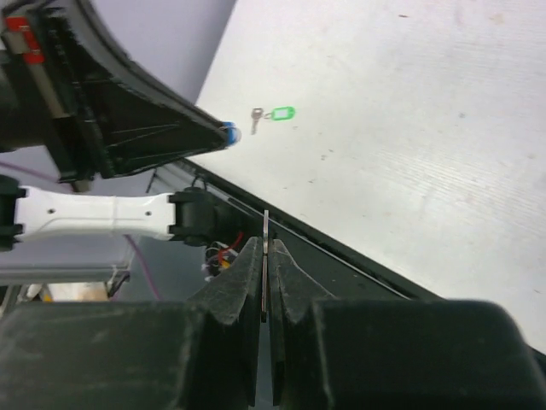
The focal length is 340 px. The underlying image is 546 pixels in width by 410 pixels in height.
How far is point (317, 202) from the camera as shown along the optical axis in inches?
21.18

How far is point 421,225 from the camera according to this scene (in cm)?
43.9

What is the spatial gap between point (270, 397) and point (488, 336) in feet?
1.900

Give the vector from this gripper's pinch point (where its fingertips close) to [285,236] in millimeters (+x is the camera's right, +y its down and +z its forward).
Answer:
(27, 35, 416)

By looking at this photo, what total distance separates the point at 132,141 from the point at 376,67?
16.56 inches

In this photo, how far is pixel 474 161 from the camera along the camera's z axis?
16.25 inches

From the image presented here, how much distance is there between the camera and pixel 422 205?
442 mm

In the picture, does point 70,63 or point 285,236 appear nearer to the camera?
point 70,63

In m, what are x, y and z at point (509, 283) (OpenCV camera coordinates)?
(0.269, 0.089, 0.374)

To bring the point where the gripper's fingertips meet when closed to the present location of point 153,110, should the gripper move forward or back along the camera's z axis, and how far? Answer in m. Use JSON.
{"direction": "forward", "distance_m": 0.063}

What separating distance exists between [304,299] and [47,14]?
0.601 ft

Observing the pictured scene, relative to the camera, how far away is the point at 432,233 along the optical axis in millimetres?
430

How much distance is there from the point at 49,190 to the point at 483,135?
752 mm

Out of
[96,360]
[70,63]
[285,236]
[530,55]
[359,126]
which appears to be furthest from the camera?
[285,236]

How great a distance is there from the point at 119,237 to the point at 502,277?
76.3cm

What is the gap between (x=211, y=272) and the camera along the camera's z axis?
0.636 meters

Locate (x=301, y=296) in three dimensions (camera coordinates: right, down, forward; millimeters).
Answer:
(8, 23, 84)

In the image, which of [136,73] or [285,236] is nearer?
[136,73]

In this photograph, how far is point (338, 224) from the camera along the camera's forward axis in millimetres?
510

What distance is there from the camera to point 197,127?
0.231m

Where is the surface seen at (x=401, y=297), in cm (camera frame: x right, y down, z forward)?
(17.2, 12.4, 44.1)

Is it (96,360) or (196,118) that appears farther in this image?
(196,118)

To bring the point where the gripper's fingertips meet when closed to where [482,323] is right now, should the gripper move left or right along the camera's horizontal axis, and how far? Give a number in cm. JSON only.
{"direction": "right", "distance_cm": 2.4}

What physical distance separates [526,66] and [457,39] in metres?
0.093

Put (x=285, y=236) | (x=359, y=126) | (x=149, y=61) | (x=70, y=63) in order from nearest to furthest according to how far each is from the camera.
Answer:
(x=70, y=63) < (x=359, y=126) < (x=285, y=236) < (x=149, y=61)

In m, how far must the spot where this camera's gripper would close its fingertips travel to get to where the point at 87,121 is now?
0.133

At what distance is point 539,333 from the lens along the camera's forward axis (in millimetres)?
353
